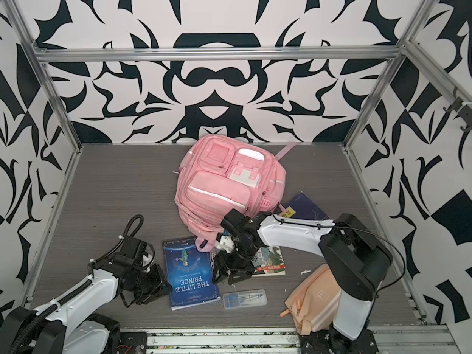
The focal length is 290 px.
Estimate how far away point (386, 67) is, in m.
1.01
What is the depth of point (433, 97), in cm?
81.9
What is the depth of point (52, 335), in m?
0.42
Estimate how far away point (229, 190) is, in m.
1.02
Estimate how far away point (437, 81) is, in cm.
78.8
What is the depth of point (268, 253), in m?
0.92
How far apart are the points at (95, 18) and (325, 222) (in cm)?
86.9
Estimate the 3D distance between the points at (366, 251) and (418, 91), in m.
0.67
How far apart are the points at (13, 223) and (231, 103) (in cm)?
85.7
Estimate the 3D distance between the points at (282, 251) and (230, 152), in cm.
42.0
